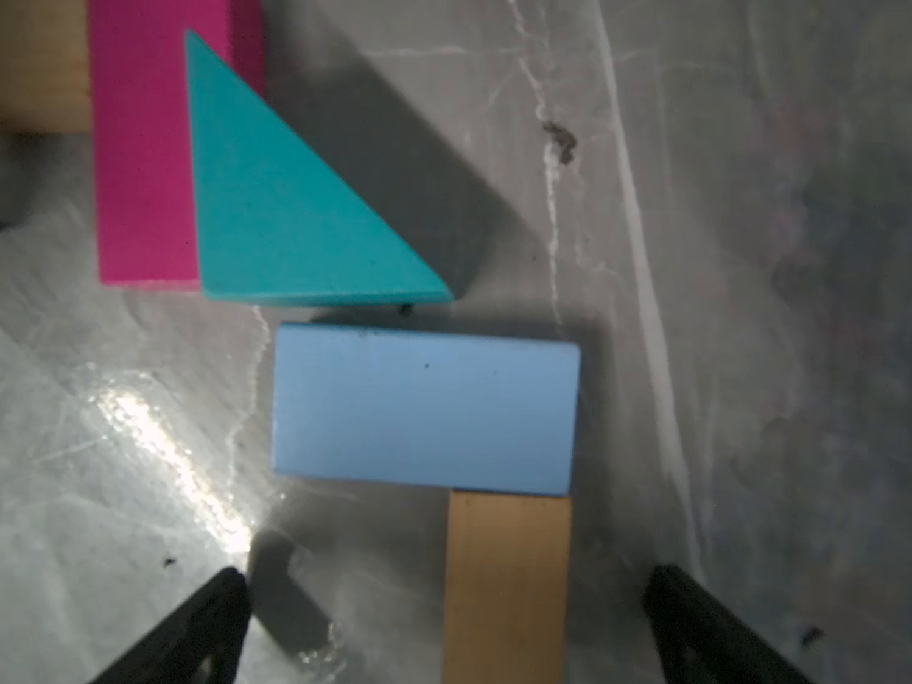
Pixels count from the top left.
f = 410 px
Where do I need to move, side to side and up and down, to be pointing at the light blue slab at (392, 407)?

Needs 0.5 inches to the left and 1.8 inches up to point at the light blue slab at (392, 407).

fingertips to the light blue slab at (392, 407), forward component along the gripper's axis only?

Something like 0.2 inches.

